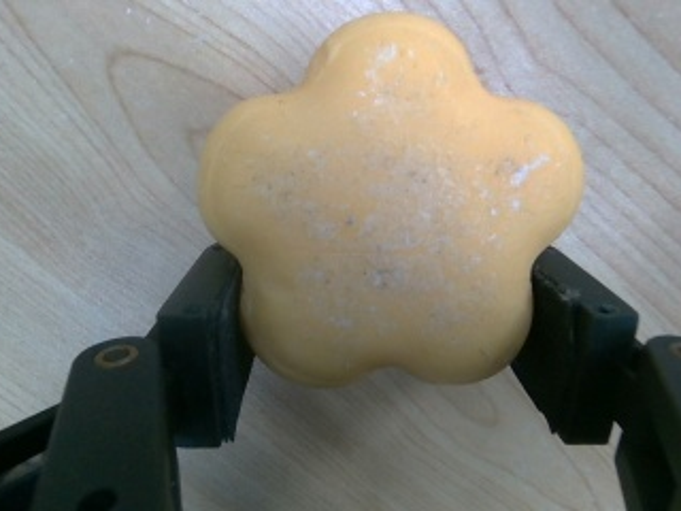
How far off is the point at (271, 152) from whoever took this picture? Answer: I'd estimate 69 millimeters.
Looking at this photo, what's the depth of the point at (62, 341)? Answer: The depth is 111 millimeters.
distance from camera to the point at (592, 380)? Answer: It's roughly 71 millimeters from the lens.
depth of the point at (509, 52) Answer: Its depth is about 99 millimeters.
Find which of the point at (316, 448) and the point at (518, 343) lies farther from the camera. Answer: It's the point at (316, 448).
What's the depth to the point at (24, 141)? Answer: About 100 millimeters.
